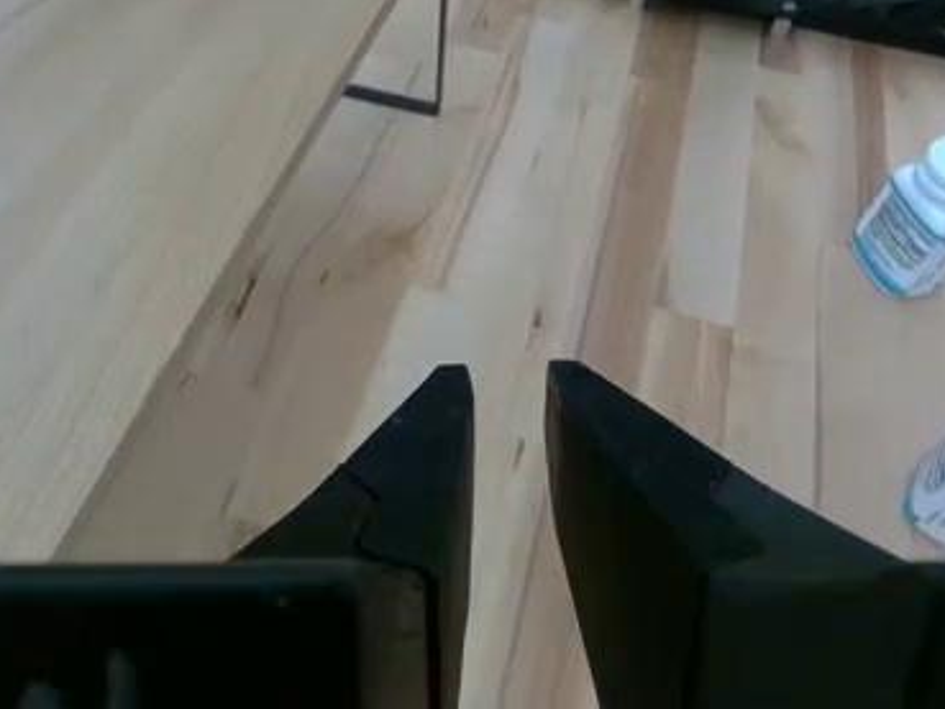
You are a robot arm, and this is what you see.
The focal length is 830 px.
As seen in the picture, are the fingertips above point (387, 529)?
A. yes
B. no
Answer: A
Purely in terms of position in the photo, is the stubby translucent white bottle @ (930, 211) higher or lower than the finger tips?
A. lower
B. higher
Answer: B
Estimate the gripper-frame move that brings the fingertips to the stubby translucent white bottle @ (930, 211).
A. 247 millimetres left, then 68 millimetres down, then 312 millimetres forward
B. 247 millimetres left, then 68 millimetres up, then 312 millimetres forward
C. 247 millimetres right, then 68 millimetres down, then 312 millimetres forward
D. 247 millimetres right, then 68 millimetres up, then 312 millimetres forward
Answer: C
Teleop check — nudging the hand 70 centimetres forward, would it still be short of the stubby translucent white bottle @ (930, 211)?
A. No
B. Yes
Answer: A
